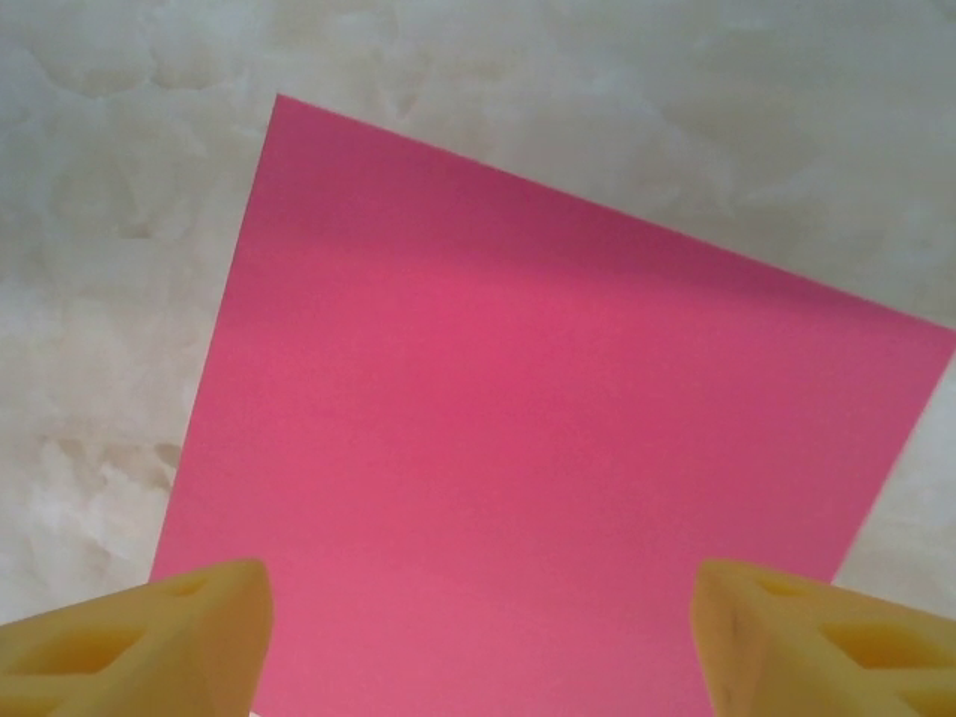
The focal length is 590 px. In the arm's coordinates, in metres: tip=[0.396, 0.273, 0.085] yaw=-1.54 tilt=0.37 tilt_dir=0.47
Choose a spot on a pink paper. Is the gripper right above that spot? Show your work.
Pink paper: pixel (496, 399)
Going straight down, the gripper lands at: (524, 459)
Offset right in the picture ≈ -0.007 m
Offset up in the picture ≈ 0.017 m
Picture right, in the arm's axes = (cos(yaw), sin(yaw)) = (cos(-1.54), sin(-1.54)) = (0.031, -1.000)
Picture up, in the arm's axes = (-sin(yaw), cos(yaw)) = (1.000, 0.031)
Move = offset right × picture right + offset up × picture up = -0.007 × (0.031, -1.000) + 0.017 × (1.000, 0.031) = (0.017, 0.008) m
Target = tip + move = (0.396, 0.273) + (0.017, 0.008) = (0.413, 0.281) m
Length of the move = √(0.017² + 0.008²) = 0.019 m
Lined up (within 0.02 m)? 0.019 < 0.02, so yes
